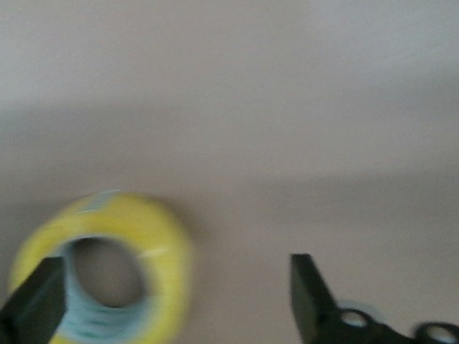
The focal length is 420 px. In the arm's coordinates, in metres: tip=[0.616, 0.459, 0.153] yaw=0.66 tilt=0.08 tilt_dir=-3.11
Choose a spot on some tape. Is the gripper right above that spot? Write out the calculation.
Tape: at (167, 268)
Spot straight below the gripper: (203, 179)
Error right in the picture ≈ -0.021 m
Error up in the picture ≈ -0.048 m
Picture right, in the arm's axes = (cos(yaw), sin(yaw)) = (cos(0.66), sin(0.66)) = (0.790, 0.613)
Picture up, in the arm's axes = (-sin(yaw), cos(yaw)) = (-0.613, 0.790)
Move = error right * picture right + error up * picture up = -0.021 * (0.790, 0.613) + (-0.048) * (-0.613, 0.790) = (0.013, -0.051) m
Target = tip + move = (0.616, 0.459) + (0.013, -0.051) = (0.629, 0.408) m
Distance to move = sqrt(0.013^2 + (-0.051)^2) = 0.053 m
Lined up (within 0.02 m)? 0.053 >= 0.02, so no
